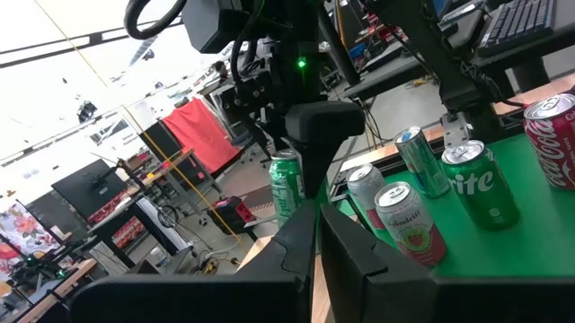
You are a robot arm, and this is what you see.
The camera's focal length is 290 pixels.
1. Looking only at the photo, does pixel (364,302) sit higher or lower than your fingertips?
lower
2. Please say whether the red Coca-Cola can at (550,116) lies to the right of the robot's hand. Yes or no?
yes
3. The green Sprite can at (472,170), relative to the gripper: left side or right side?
right
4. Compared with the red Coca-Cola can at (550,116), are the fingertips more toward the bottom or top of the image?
bottom
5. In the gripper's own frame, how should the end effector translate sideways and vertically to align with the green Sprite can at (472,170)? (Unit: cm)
23.2 cm right; 8.3 cm down
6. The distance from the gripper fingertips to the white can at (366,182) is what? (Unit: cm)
approximately 42.9 cm
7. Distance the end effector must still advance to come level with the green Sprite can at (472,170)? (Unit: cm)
approximately 26.4 cm
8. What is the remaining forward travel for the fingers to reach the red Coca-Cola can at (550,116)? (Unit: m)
approximately 0.267 m
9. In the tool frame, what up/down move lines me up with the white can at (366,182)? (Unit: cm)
15.3 cm down
